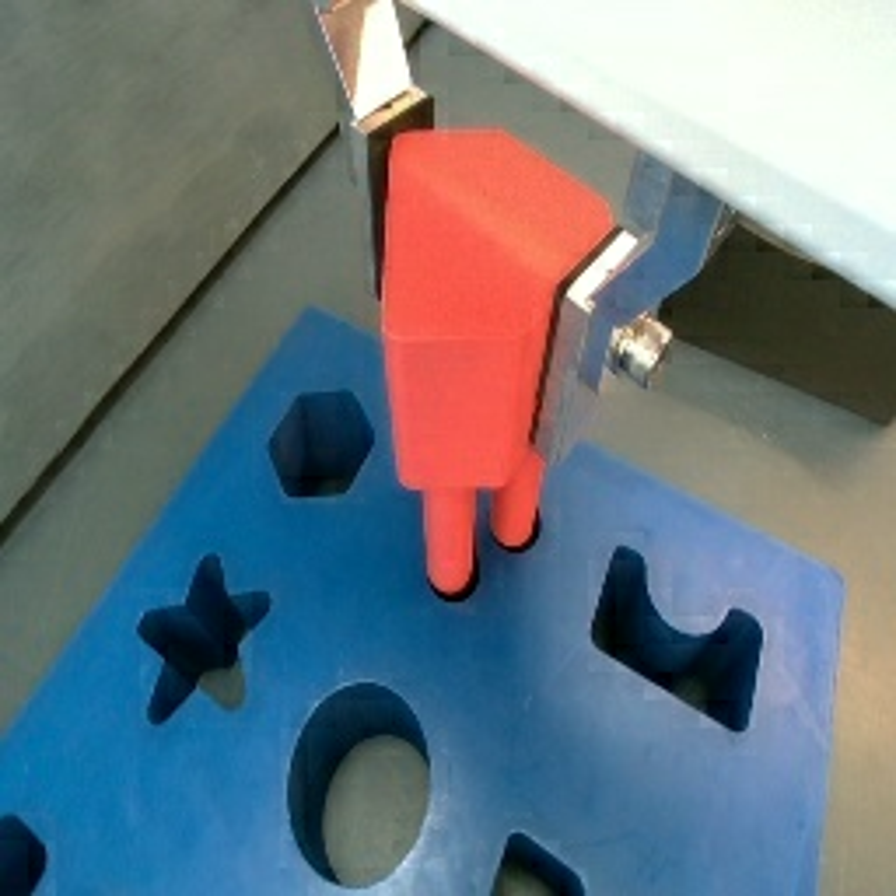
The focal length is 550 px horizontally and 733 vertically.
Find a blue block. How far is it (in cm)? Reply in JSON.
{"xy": [600, 771], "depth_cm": 16.3}
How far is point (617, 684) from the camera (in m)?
0.17
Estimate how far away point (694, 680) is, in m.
0.21
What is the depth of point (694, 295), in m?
0.28
